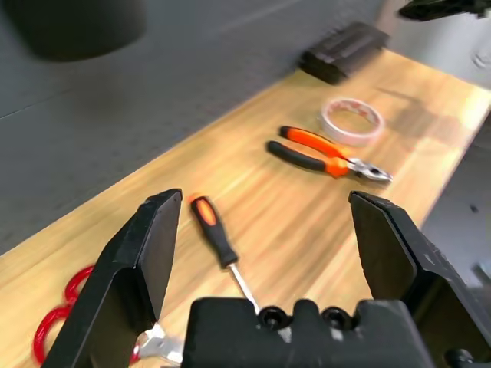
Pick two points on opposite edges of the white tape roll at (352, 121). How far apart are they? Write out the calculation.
Actual size ≈ 9.2 cm
Endpoints: (321, 117), (384, 126)
Apparent size = √((384 − 321)² + (126 − 117)²) = 64 px
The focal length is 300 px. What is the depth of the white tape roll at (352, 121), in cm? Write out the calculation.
Distance = focal length × actual size / apparent size = 300 × 9.2 / 64 = 43.1 cm
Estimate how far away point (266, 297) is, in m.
0.28
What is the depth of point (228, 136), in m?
0.41
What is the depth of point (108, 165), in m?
0.32
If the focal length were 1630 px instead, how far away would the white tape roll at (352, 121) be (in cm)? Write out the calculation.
Distance = focal length × actual size / apparent size = 1630 × 9.2 / 64 = 234.3 cm
